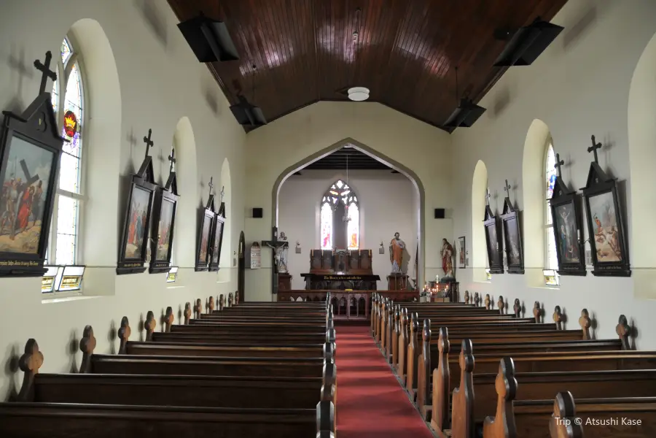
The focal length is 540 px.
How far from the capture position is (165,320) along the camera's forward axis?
21.1 feet

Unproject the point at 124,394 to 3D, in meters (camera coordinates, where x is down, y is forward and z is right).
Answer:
(1.07, 3.34, -1.25)

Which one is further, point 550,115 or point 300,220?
point 300,220

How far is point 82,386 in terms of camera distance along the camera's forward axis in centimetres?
345

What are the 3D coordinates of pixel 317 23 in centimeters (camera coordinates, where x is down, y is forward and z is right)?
(-301, 841, -16)

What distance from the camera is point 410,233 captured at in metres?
18.2

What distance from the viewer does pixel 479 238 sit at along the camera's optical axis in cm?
1116

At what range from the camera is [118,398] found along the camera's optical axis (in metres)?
3.34

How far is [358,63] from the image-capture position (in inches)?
406

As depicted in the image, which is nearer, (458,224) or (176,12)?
(176,12)

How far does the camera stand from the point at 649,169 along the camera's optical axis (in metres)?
5.41

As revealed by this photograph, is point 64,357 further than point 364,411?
No

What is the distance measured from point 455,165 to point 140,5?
8398 millimetres

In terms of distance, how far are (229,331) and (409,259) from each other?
12.7 metres

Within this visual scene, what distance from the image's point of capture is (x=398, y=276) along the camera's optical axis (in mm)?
15852

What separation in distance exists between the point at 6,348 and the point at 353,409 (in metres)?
3.15

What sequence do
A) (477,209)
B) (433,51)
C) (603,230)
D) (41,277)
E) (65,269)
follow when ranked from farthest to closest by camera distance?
1. (477,209)
2. (433,51)
3. (603,230)
4. (65,269)
5. (41,277)

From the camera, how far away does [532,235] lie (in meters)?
8.27

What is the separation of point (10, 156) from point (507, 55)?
5.44 metres

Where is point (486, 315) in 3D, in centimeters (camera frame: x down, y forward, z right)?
(139, 782, 228)

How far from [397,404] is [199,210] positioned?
4492 millimetres

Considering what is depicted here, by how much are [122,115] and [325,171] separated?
13.1 meters

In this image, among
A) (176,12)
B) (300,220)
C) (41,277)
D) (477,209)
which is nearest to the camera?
(41,277)
